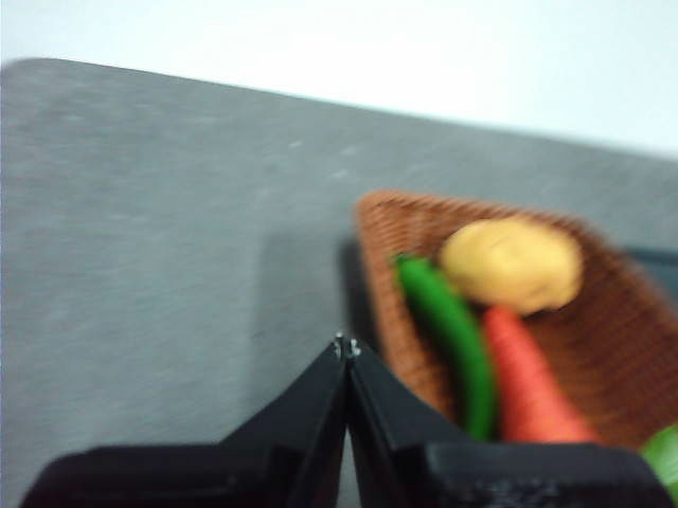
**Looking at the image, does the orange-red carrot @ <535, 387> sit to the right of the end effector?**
Yes

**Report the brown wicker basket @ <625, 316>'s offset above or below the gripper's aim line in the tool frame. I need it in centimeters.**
It's 7.7 cm down in the gripper's frame.

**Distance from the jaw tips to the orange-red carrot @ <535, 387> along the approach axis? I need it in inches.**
Approx. 4.1 in.

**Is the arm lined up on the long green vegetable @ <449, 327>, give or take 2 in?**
No

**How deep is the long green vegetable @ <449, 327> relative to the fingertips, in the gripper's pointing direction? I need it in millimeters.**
Roughly 142 mm.

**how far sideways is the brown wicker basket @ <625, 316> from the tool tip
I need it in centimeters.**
Approximately 17.9 cm right.

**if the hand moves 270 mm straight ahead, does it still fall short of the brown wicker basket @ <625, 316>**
No

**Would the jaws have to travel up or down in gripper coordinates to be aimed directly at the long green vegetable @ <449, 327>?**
Move the gripper down.

